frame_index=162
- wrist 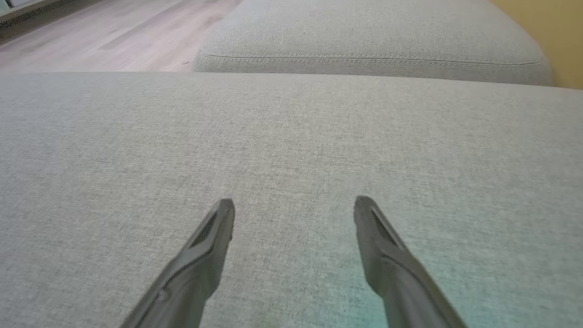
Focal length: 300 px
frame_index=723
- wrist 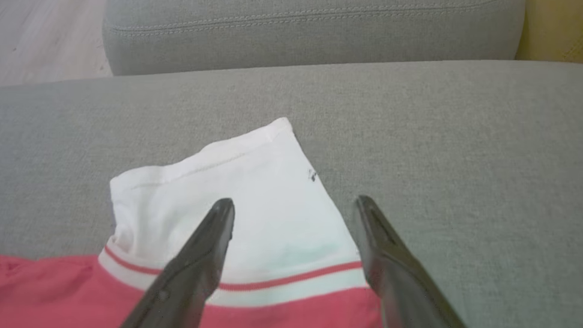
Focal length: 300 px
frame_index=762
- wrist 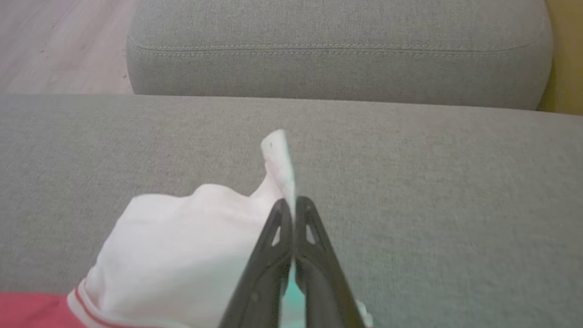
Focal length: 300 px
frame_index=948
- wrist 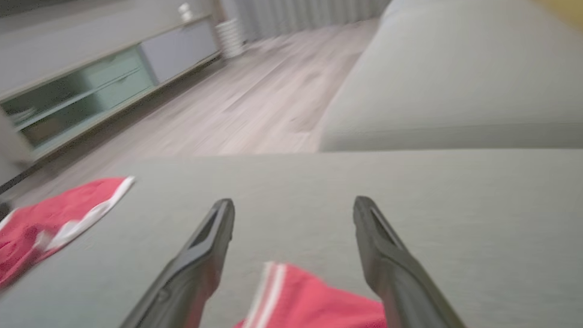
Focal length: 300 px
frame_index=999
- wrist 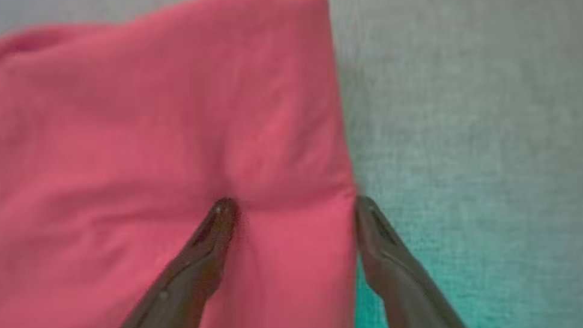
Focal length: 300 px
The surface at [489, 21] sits 0.118 m from the camera.
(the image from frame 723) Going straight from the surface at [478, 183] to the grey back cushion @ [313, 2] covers 0.273 m.
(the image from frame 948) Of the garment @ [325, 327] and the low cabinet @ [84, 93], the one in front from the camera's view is the garment.
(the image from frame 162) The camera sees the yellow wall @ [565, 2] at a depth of 0.441 m.
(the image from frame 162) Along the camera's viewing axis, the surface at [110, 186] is 0.159 m out.
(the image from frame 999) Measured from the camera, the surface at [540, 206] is 0.098 m away.
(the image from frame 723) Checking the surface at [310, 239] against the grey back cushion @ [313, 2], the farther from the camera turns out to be the grey back cushion @ [313, 2].
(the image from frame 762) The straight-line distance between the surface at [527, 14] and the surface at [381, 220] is 0.324 m.
